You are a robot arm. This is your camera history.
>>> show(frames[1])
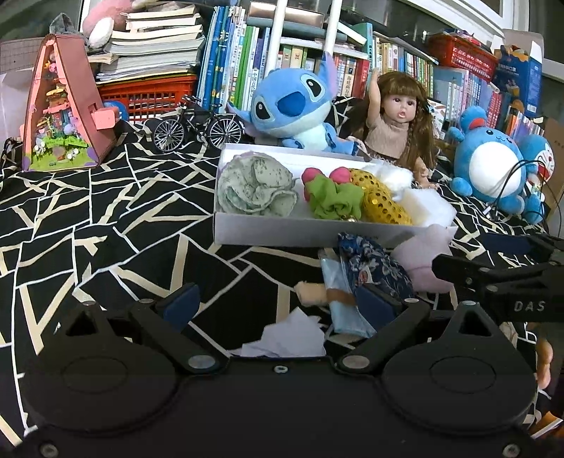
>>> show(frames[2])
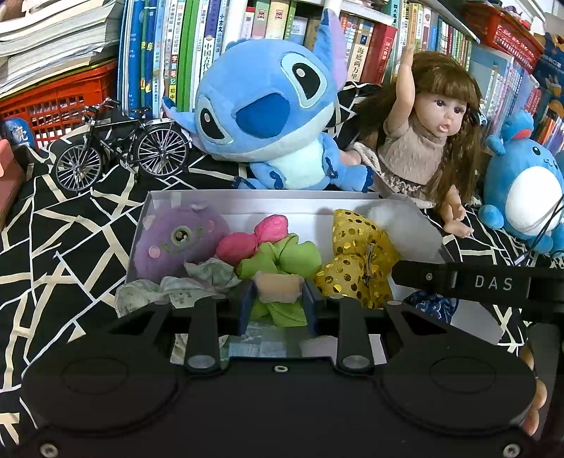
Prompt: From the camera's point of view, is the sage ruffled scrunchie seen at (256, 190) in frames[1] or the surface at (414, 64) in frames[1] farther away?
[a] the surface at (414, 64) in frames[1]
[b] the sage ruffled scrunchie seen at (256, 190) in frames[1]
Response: a

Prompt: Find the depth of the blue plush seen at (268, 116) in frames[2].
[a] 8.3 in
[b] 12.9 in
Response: a

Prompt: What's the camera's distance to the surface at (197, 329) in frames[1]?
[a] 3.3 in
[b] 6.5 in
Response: b

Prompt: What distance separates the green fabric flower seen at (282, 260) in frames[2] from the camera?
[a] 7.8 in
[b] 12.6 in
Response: a

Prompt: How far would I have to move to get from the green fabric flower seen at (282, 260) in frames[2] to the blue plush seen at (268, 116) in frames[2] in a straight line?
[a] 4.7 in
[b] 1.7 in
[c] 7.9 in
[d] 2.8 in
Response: a

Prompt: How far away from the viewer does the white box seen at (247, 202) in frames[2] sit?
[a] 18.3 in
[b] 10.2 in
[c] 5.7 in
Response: b

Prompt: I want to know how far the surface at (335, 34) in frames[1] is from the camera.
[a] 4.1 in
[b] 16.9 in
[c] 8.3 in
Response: b

